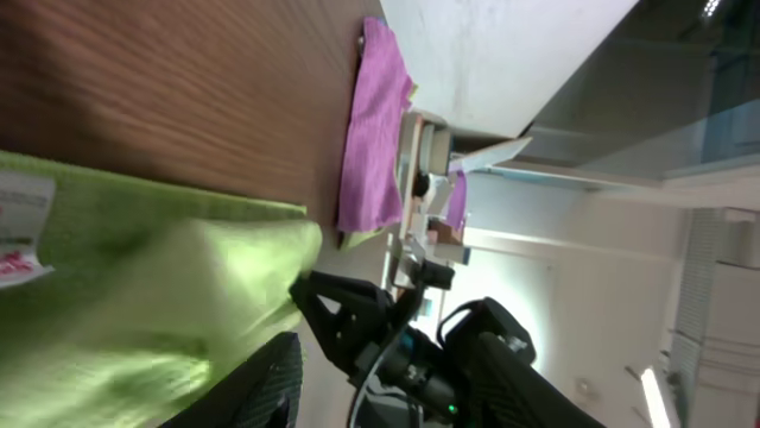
How far would the fingers have to move in a straight line to touch the green cloth at column 159, row 303?
13.9 cm
